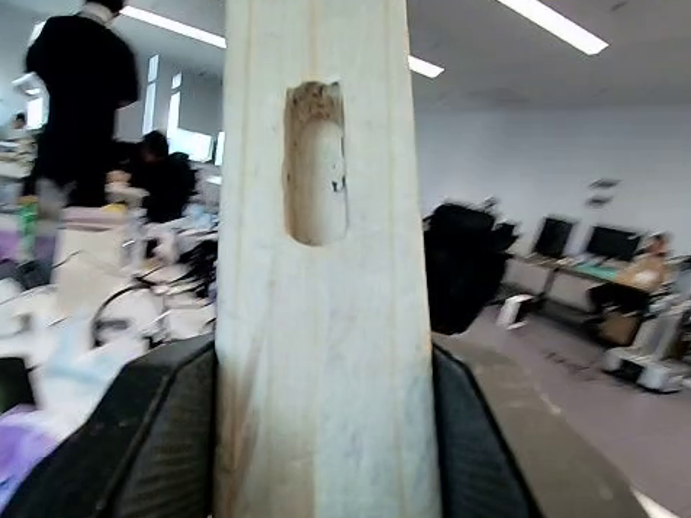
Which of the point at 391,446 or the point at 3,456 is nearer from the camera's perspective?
the point at 391,446

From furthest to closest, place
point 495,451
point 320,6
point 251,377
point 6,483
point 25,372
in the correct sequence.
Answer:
1. point 25,372
2. point 6,483
3. point 320,6
4. point 251,377
5. point 495,451

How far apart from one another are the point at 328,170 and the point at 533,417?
6.1 cm

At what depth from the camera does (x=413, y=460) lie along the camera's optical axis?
0.07 meters

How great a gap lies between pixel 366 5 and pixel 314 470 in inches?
3.80

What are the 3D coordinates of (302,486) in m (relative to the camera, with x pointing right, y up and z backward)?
(-0.007, -0.039, -0.071)

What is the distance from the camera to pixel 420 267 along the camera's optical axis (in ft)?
0.28

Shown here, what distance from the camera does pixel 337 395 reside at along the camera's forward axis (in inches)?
3.00

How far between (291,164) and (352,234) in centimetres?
2.0

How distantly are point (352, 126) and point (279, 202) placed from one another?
0.02 meters

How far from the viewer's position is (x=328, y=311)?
82mm

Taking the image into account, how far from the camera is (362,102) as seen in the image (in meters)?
0.10

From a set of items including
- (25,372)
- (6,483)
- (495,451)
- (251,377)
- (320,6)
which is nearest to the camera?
(495,451)

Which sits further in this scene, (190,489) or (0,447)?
(0,447)

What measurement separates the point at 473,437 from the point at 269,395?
0.116ft

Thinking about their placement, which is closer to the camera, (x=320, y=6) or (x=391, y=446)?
(x=391, y=446)

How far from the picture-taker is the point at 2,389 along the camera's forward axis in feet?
1.84

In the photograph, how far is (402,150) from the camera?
0.09m

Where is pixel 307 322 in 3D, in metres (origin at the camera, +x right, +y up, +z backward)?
(-0.007, -0.012, -0.081)

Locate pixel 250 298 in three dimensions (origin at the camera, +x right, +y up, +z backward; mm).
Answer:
(-18, -8, -83)

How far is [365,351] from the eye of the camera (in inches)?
3.11

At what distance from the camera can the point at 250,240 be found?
0.284 feet
